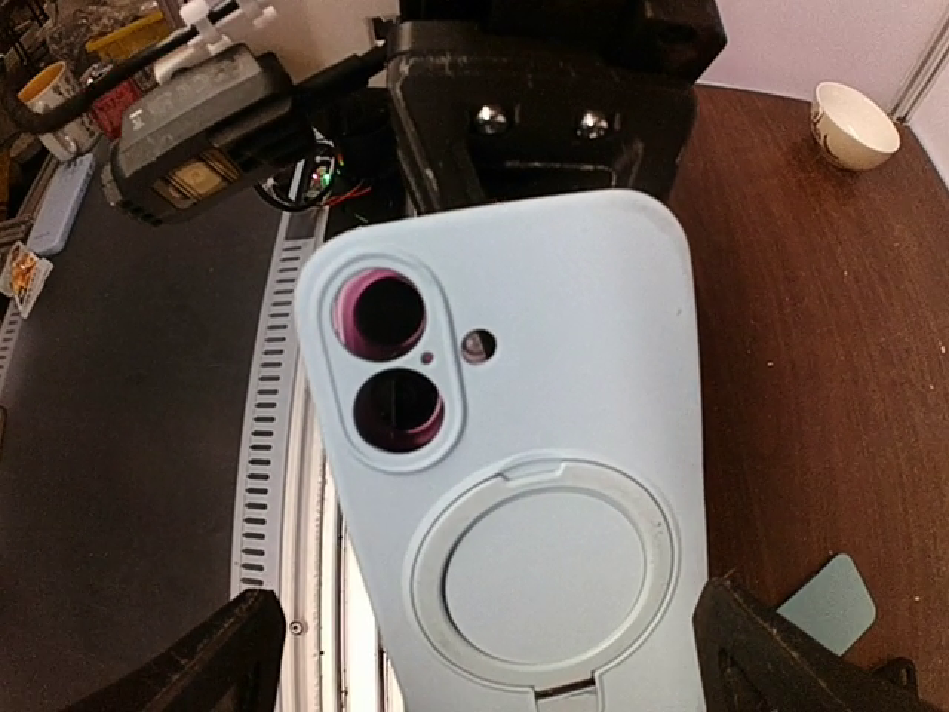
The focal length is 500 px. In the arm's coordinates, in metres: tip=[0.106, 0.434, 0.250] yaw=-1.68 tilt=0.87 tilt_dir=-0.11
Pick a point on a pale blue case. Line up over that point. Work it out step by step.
Pale blue case: at (549, 371)
Spot straight below the gripper: (489, 621)
Offset right in the picture ≈ 0.011 m
Offset up in the picture ≈ 0.043 m
Picture right, in the arm's axes = (cos(yaw), sin(yaw)) = (cos(-1.68), sin(-1.68)) = (-0.109, -0.994)
Picture up, in the arm's axes = (-sin(yaw), cos(yaw)) = (0.994, -0.109)
Move = offset right * picture right + offset up * picture up = 0.011 * (-0.109, -0.994) + 0.043 * (0.994, -0.109) = (0.042, -0.016) m
Target = tip + move = (0.106, 0.434) + (0.042, -0.016) = (0.148, 0.418) m
Length of the move = sqrt(0.042^2 + (-0.016)^2) = 0.045 m
Already lined up (within 0.02 m)? 0.045 >= 0.02, so no
